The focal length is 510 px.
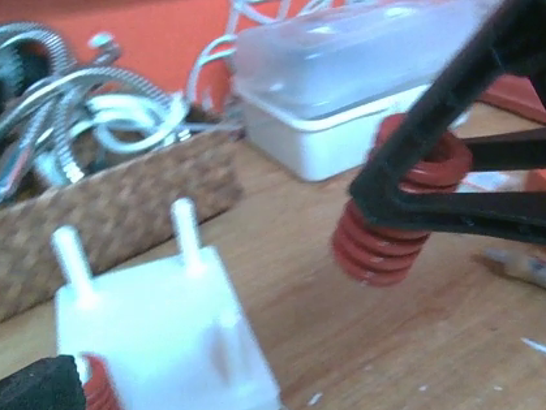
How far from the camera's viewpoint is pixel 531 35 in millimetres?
90

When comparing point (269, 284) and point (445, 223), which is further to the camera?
point (269, 284)

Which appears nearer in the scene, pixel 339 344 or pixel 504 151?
pixel 504 151

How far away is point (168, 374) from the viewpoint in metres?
0.323

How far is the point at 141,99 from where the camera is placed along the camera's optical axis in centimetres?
47.0

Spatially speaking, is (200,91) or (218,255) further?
(200,91)

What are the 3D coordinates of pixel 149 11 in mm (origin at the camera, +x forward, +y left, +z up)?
(554, 132, 208)

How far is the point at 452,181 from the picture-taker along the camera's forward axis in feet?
0.465

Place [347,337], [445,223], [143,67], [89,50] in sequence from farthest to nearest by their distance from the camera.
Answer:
[143,67], [89,50], [347,337], [445,223]

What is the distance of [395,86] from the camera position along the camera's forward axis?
20.51 inches

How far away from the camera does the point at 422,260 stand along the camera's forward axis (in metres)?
0.414

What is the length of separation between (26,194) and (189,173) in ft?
0.399

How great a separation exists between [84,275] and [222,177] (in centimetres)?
14.2

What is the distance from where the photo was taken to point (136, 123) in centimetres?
45.8

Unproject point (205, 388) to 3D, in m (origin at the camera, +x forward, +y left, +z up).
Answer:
(0.312, 0.040, -0.111)

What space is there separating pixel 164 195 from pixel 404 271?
292 millimetres

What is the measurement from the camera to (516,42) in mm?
93

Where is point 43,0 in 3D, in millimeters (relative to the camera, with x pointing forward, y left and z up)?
(502, 218, 196)

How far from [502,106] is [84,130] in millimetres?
508

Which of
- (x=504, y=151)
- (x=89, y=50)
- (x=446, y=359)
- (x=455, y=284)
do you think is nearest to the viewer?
(x=504, y=151)

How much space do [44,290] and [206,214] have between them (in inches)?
5.54

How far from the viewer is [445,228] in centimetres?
13.5

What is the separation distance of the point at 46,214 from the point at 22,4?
0.242 meters
